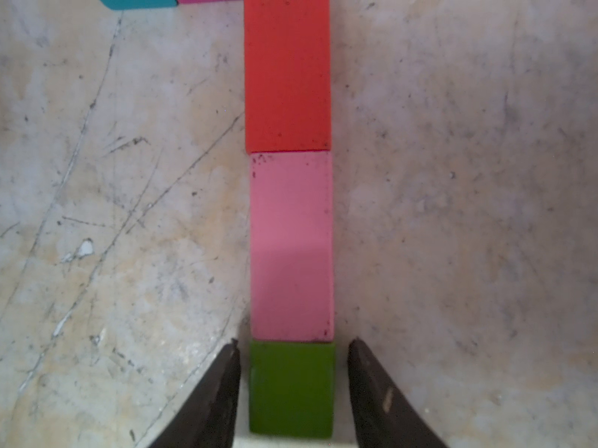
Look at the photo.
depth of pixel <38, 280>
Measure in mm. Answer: 102
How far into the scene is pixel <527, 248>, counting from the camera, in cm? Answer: 10
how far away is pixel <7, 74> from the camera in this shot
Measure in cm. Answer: 10
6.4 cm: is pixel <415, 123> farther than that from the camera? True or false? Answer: true
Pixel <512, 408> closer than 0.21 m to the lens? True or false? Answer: true
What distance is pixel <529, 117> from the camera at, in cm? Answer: 10
